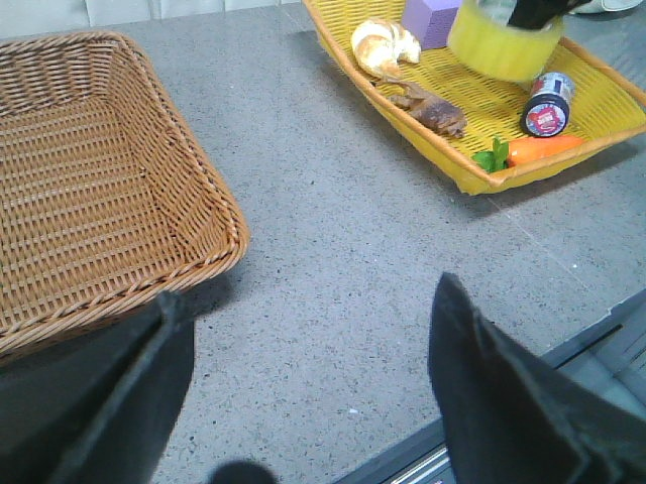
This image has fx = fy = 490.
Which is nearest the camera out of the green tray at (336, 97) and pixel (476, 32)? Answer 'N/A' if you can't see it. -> N/A
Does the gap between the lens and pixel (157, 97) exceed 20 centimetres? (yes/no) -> Yes
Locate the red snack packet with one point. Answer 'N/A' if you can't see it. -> N/A
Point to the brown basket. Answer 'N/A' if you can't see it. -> (90, 202)
